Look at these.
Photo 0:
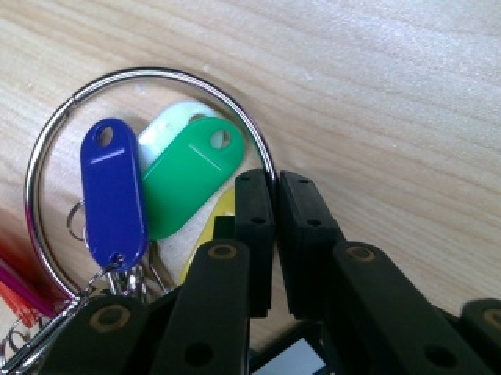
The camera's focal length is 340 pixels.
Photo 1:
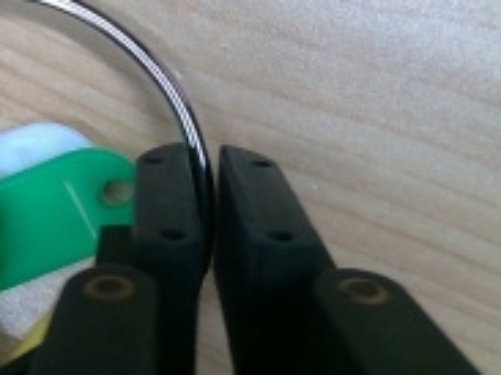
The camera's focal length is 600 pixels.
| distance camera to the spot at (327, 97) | 4.7 in |
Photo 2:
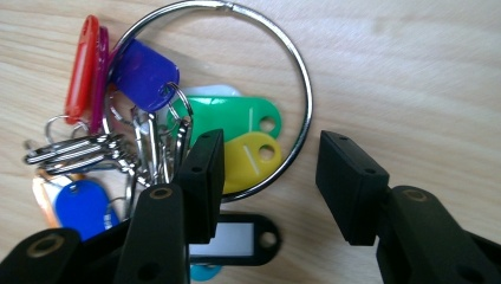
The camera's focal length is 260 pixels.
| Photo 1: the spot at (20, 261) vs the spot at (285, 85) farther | The spot at (285, 85) |
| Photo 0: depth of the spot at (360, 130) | 4.3 in |
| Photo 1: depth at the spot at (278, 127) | 4.6 in |
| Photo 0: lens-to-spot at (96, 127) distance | 4.3 in |
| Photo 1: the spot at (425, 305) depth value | 5.0 in |
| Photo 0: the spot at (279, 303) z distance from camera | 4.4 in |
